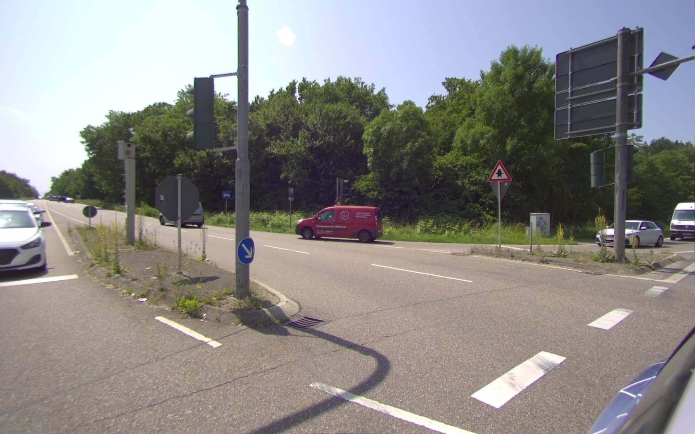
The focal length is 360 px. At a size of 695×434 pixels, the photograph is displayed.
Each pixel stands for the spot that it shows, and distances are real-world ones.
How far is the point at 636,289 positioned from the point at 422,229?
608 inches

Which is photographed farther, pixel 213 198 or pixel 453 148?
pixel 213 198

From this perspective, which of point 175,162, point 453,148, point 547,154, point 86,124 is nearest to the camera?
point 547,154

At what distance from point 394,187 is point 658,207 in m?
62.7

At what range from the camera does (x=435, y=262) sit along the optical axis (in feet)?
34.6

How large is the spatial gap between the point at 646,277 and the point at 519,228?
15132 millimetres

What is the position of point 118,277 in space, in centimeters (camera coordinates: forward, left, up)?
(706, 440, -123)

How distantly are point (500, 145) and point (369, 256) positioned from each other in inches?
807

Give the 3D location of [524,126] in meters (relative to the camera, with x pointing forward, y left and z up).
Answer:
(25.68, -12.99, 5.91)

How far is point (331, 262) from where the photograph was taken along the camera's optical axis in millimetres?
10047

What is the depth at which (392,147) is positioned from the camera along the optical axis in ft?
85.0

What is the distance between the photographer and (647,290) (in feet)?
23.2

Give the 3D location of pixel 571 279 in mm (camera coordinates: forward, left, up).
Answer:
(8204, -5207, -1452)

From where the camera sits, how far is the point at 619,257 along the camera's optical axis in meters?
10.7

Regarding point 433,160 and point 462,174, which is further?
point 433,160

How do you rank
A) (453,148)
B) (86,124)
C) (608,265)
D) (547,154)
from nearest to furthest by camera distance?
(608,265) < (547,154) < (453,148) < (86,124)

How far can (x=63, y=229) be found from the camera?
62.4ft

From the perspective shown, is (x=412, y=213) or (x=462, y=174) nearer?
(x=412, y=213)

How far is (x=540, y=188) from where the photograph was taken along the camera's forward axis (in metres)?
28.1

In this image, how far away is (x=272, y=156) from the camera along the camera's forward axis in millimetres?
33102

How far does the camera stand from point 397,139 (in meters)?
25.3

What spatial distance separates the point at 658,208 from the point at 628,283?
72.6m

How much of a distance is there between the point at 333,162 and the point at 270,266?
88.2 ft
